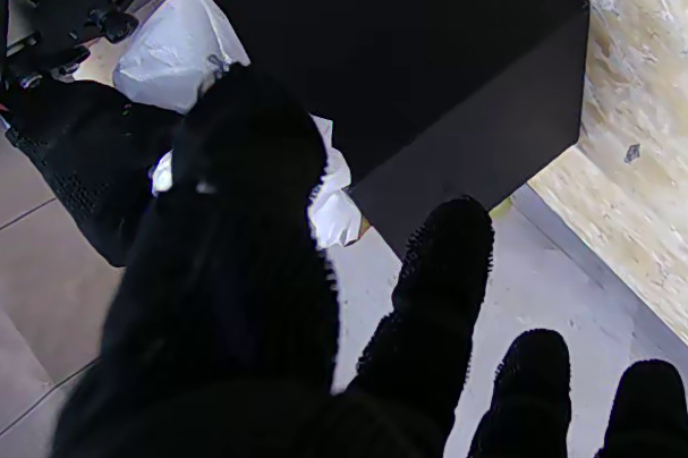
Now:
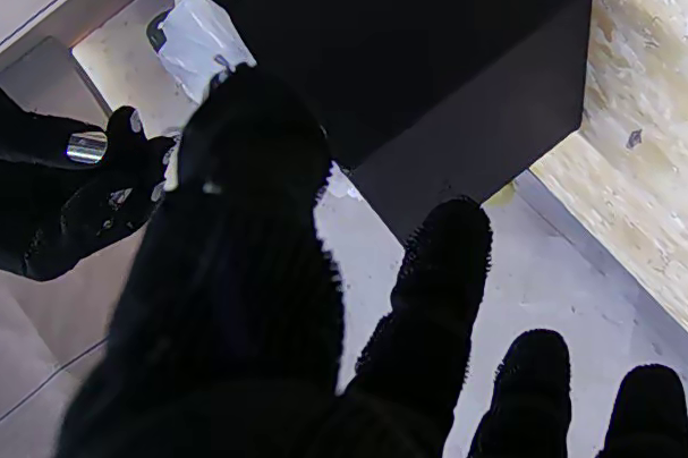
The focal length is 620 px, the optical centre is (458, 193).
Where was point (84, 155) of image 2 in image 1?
moved
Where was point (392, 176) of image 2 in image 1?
[392, 190]
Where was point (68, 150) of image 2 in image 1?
moved
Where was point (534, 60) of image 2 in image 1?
[533, 76]
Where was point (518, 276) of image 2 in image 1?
[516, 290]
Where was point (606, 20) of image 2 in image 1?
[604, 37]
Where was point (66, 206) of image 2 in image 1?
moved
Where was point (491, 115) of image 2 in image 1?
[490, 130]
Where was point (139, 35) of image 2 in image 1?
hidden
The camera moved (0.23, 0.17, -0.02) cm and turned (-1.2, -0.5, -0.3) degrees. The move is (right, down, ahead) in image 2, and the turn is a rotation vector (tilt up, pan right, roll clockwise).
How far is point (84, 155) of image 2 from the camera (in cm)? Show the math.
Match in image 1: it moved, so can't triangulate
Depth ≈ 28.4 cm
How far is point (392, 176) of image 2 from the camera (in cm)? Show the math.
Match in image 1: (392, 190)
Lens distortion: small
With the camera's turn undone = (392, 190) rotated by (1.2, 0.5, 0.3) degrees = (397, 177)
Disparity in x = 397 − 392 = 5 px, too small to triangulate
Depth ≈ 30.3 cm
